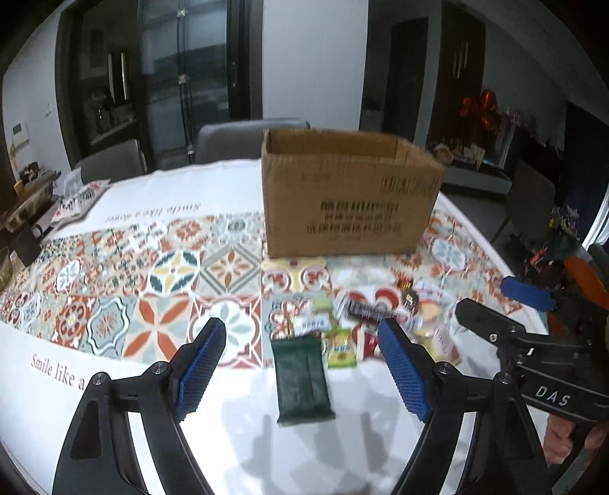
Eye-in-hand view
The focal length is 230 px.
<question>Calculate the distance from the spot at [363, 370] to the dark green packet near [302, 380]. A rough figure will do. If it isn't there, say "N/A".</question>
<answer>About 7 centimetres.</answer>
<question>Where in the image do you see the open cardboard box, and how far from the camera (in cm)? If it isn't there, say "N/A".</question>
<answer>[350, 198], 27 centimetres</answer>
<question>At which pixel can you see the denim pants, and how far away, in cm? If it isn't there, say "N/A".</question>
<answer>N/A</answer>
